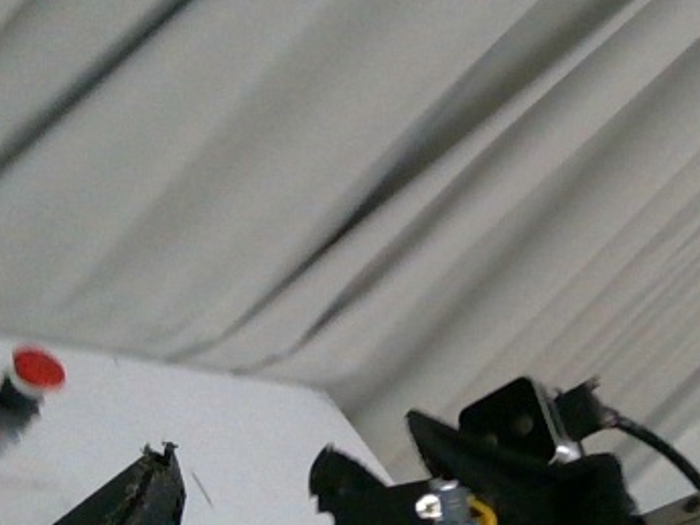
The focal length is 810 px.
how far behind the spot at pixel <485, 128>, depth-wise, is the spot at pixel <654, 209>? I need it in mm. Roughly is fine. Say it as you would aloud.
Three hundred sixty-four millimetres.
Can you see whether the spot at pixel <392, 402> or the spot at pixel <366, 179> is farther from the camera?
The spot at pixel <392, 402>.
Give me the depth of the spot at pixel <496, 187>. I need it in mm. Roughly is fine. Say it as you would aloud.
Nine hundred twenty millimetres.
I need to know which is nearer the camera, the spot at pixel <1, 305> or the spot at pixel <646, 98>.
The spot at pixel <1, 305>.
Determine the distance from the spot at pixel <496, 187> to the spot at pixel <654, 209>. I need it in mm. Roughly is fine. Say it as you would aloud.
Four hundred one millimetres.
